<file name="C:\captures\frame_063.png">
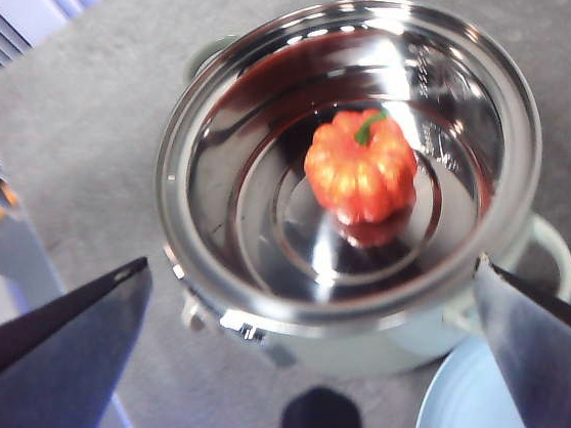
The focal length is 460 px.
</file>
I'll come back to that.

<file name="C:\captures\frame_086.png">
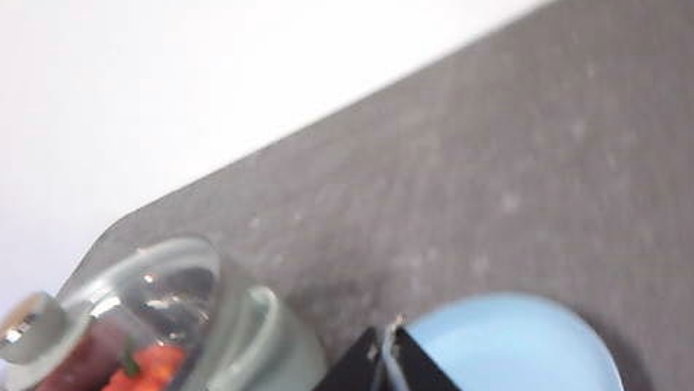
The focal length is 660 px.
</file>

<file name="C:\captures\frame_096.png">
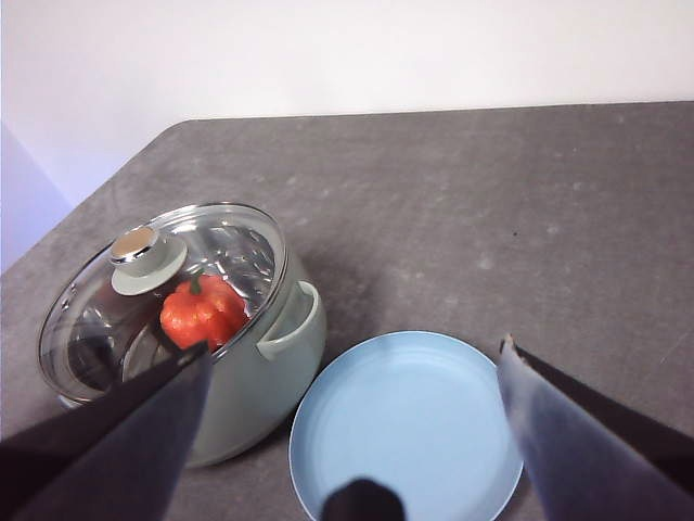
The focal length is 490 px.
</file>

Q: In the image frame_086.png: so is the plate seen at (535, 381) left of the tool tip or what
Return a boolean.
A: false
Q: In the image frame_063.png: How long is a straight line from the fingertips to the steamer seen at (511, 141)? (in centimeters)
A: about 17.6 cm
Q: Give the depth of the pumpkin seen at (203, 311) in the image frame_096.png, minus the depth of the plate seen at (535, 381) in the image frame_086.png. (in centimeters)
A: 7.7 cm
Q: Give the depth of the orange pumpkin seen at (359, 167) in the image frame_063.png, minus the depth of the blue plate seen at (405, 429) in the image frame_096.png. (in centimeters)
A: -12.4 cm
